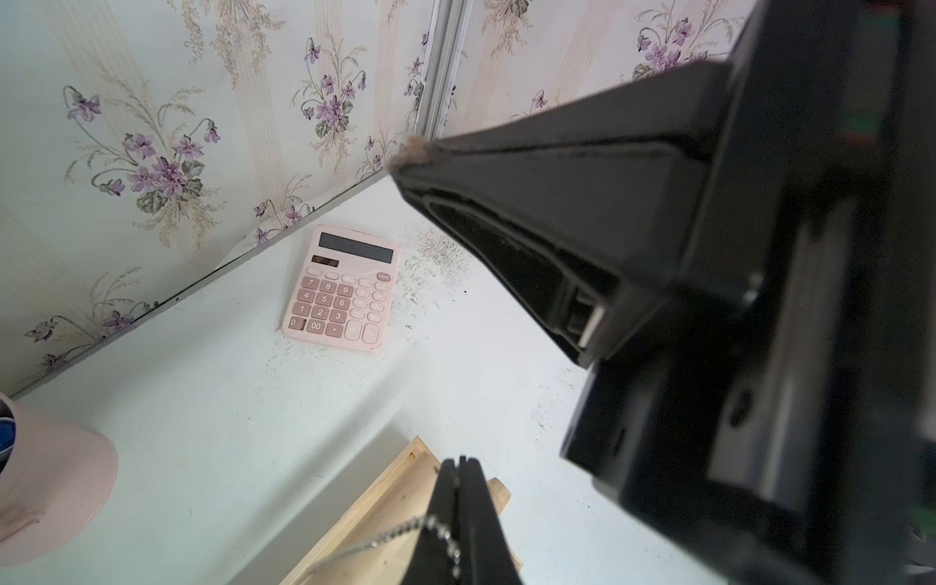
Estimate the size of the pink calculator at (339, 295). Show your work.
Real size: about 14.6 cm
Edges: (330, 344), (353, 230)
Apparent size = sqrt((353 - 330)^2 + (344 - 230)^2) = 116 px
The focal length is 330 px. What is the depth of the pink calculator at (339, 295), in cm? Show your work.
Depth = focal length * real size / apparent size = 330 * 14.6 / 116 = 41.5 cm
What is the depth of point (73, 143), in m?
0.257
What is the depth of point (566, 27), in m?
0.465
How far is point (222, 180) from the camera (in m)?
0.379
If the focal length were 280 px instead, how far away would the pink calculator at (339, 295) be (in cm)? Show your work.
Depth = focal length * real size / apparent size = 280 * 14.6 / 116 = 35.2 cm
